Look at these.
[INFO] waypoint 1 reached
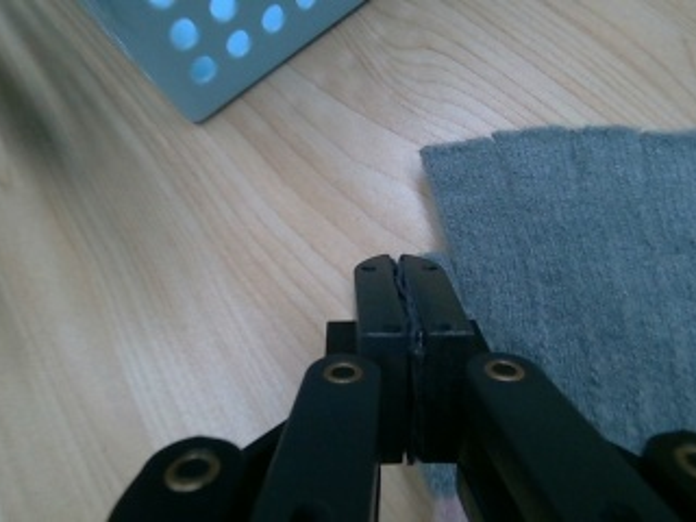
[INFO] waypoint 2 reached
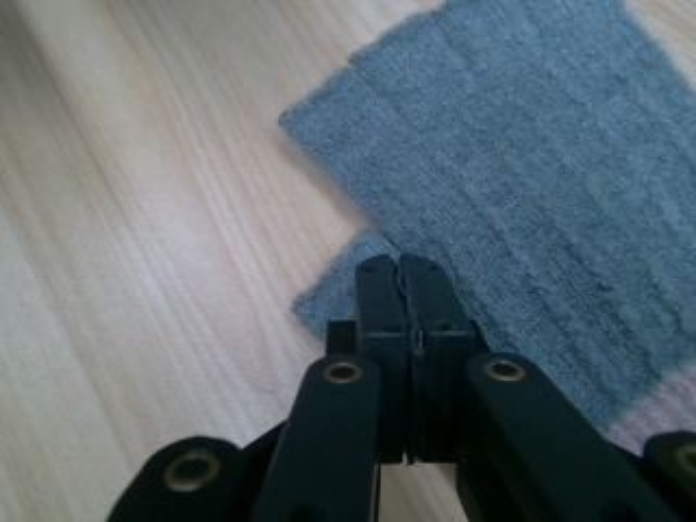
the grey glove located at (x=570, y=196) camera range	0.118 meters
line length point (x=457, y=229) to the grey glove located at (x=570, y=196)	0.039 meters
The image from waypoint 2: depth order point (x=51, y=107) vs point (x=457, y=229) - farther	point (x=51, y=107)
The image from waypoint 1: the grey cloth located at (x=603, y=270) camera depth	0.142 meters
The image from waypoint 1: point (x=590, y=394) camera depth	0.131 meters
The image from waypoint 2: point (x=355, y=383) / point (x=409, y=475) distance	0.054 meters
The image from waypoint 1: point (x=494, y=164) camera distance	0.158 meters
